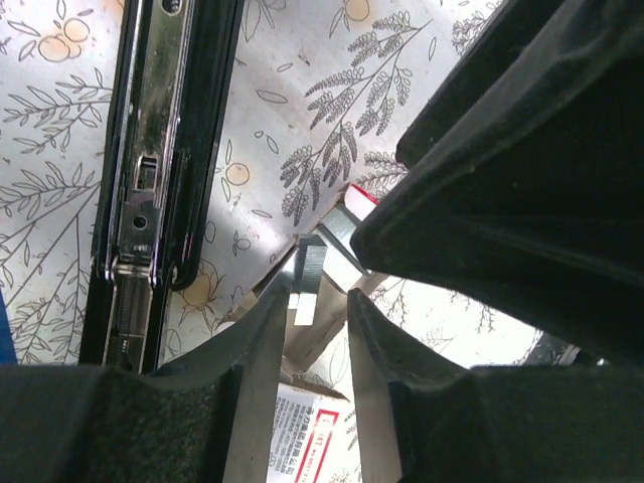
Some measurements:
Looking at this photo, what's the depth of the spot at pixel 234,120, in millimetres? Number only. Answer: 156
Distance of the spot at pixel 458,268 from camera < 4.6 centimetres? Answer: No.
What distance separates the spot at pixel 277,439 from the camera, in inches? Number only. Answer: 5.9
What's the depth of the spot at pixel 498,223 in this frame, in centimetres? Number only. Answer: 7.2
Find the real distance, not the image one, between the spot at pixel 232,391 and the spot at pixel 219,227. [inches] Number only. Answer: 3.9
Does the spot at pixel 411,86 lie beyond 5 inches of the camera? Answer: Yes.
